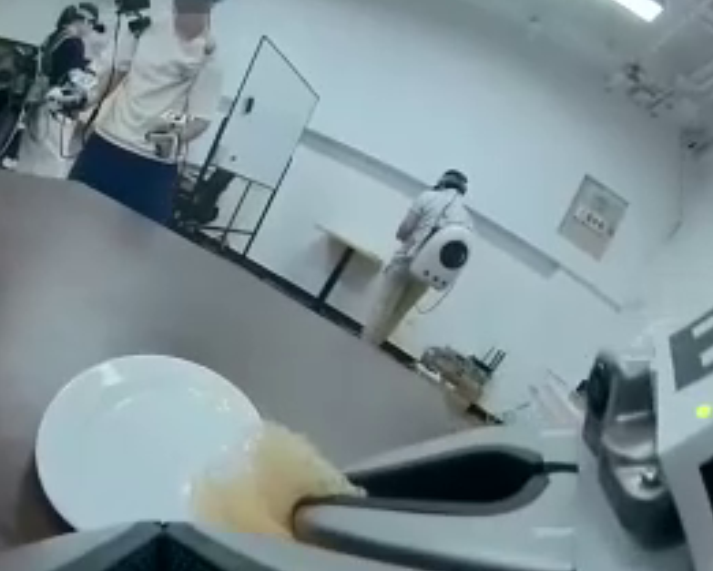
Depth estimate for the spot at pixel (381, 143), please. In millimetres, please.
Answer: It's 3632 millimetres away.
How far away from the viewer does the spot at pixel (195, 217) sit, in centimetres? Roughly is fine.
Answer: About 312 centimetres from the camera.
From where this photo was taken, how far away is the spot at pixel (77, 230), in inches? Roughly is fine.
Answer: Around 17 inches.
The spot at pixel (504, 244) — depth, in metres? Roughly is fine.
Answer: About 3.74 metres from the camera.
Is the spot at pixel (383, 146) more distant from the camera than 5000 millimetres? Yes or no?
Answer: No.
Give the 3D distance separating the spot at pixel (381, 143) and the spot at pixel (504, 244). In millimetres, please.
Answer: I get 1304 millimetres.
